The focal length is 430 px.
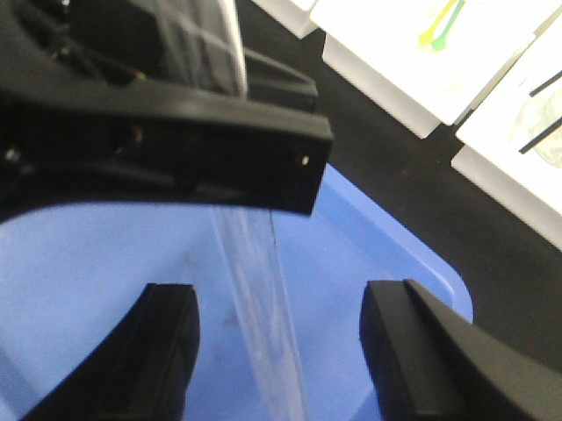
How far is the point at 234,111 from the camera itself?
0.094 m

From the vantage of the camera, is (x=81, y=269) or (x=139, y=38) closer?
(x=139, y=38)

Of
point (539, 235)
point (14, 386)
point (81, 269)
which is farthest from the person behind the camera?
point (539, 235)

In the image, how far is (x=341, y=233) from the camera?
0.342m

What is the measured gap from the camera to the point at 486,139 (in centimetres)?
35.7

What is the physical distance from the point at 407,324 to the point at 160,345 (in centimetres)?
5.1

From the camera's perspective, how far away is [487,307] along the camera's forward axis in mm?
353

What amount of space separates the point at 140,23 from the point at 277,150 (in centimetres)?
5.7

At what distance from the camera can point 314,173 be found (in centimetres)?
9.9

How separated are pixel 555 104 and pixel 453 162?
0.093 meters

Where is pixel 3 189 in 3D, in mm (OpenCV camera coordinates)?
(-58, -2, 91)

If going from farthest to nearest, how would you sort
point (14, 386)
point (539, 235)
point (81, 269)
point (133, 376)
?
point (539, 235), point (81, 269), point (14, 386), point (133, 376)

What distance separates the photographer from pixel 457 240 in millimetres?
378

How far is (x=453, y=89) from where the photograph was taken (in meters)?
0.353

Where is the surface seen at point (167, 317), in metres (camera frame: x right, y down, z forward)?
(-0.025, 0.026, 0.094)

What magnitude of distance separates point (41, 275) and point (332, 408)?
0.215 metres

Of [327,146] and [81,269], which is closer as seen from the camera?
[327,146]

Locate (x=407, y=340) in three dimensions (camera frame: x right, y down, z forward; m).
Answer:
(0.026, 0.029, 0.088)

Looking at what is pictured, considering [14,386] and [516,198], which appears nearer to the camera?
[14,386]

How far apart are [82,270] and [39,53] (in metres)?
0.245

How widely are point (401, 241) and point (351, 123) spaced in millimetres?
144

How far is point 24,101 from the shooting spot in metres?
0.081

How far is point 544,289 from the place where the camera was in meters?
0.369
